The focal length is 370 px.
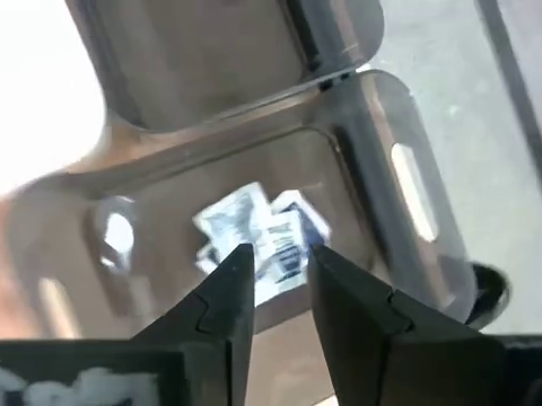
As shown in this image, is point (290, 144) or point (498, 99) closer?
point (290, 144)

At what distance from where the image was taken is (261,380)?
0.249 m

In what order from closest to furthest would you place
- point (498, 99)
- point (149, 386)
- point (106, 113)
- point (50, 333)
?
point (149, 386) → point (106, 113) → point (50, 333) → point (498, 99)

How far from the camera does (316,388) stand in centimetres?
25.9

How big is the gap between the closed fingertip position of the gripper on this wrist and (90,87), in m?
0.111

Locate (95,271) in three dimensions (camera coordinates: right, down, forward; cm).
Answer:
(-10.8, 4.2, 22.3)

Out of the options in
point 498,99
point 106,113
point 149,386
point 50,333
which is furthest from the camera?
point 498,99

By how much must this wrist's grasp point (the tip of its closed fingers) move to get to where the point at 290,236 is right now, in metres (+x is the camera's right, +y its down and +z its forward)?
(0.007, 0.003, 0.134)

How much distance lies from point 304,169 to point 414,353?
0.208m

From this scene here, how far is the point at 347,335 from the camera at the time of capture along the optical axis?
7.8cm

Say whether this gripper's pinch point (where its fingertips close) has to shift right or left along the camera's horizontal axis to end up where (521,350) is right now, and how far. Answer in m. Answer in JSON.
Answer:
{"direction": "right", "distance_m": 0.019}

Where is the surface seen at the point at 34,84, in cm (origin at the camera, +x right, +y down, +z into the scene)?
(-9.6, -4.9, 14.6)

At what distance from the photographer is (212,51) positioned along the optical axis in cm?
24.2

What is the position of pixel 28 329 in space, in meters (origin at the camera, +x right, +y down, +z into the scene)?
(-0.144, 0.076, 0.213)

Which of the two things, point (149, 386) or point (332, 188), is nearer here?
point (149, 386)

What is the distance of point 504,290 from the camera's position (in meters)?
0.262

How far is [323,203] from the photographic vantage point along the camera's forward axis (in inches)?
10.21

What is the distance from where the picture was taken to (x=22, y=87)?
0.476 feet

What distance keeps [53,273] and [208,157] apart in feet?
0.385

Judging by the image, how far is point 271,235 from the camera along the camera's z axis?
0.240m

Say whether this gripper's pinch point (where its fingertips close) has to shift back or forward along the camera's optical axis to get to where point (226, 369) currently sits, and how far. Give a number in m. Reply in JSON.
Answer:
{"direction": "back", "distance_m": 0.053}

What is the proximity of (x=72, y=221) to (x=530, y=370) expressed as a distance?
0.233 m

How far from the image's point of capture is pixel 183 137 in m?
0.236

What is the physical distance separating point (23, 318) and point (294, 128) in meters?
0.206

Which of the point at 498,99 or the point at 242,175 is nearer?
the point at 242,175

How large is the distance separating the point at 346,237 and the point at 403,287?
0.057 m

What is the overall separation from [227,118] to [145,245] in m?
0.097
